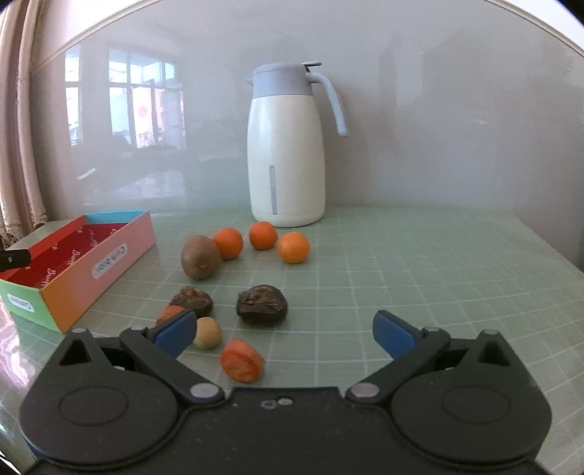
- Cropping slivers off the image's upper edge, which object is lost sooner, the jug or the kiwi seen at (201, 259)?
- the jug
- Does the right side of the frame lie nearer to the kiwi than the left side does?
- no
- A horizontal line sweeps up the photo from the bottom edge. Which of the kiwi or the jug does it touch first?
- the kiwi
